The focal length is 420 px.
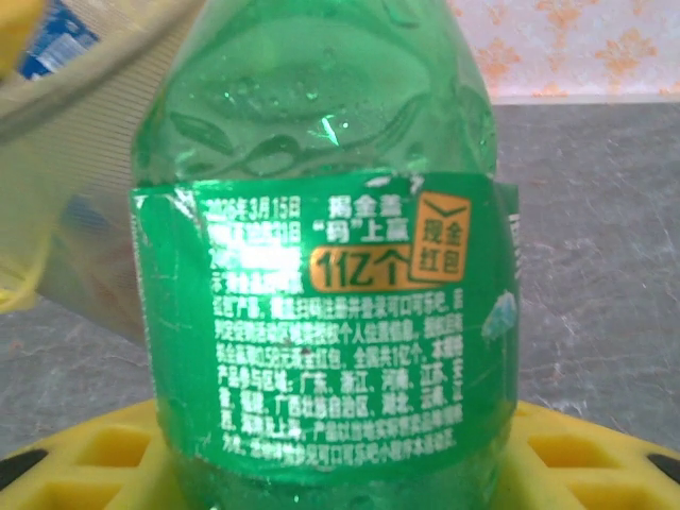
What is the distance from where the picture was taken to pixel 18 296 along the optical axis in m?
0.257

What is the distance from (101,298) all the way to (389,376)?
0.289 m

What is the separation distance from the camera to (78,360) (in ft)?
1.459

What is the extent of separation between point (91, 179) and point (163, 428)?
7.17 inches

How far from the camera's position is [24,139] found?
0.175m

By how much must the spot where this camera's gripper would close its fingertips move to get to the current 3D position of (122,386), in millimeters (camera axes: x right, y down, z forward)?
(-223, 100, 320)

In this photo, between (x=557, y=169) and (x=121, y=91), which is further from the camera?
(x=557, y=169)

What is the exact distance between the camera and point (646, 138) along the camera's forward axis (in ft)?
1.465

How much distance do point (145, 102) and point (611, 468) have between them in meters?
0.221

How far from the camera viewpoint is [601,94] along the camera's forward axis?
1.708 feet

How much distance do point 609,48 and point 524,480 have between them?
57.7cm

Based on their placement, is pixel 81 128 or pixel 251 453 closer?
pixel 251 453

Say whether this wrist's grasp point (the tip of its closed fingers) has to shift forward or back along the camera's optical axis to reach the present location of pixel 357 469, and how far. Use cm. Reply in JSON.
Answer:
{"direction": "back", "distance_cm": 4.2}

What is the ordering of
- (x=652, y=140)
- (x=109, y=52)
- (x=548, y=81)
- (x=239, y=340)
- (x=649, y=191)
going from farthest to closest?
1. (x=548, y=81)
2. (x=652, y=140)
3. (x=649, y=191)
4. (x=109, y=52)
5. (x=239, y=340)

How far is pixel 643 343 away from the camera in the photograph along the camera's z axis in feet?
1.075

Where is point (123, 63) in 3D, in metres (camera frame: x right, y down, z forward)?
(-0.098, -0.084, 0.184)

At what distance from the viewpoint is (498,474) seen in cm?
7.0

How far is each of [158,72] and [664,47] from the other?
54.5cm

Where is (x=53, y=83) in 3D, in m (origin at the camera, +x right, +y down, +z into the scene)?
(-0.122, -0.070, 0.172)

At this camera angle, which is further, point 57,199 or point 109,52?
point 57,199

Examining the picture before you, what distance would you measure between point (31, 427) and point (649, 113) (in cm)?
74.1

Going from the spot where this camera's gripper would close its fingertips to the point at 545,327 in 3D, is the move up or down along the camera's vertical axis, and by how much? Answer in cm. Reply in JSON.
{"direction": "down", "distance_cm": 3.0}

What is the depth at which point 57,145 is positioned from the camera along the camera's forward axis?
0.184 metres

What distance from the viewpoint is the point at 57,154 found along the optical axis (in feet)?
0.612

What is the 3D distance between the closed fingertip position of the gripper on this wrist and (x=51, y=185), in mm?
185

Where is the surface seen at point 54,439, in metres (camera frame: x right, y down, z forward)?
(-0.048, 0.031, 0.068)

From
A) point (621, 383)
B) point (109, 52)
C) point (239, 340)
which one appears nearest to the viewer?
point (239, 340)
